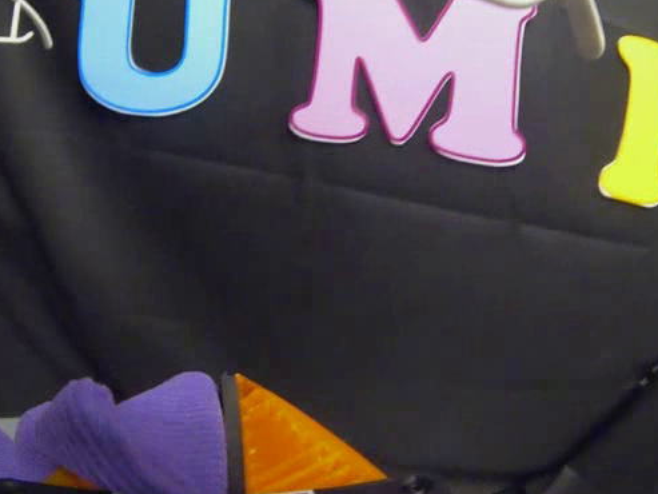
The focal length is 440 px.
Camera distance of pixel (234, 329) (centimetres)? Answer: 70.9 cm.
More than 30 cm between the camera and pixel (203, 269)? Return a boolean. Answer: true
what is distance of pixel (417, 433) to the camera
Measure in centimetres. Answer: 76.5 cm or so.
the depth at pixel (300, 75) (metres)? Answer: Looks like 0.547 m.
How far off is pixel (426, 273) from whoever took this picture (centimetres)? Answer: Roughly 63.9 cm.
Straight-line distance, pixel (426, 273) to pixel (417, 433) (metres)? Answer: About 0.392 m apart.
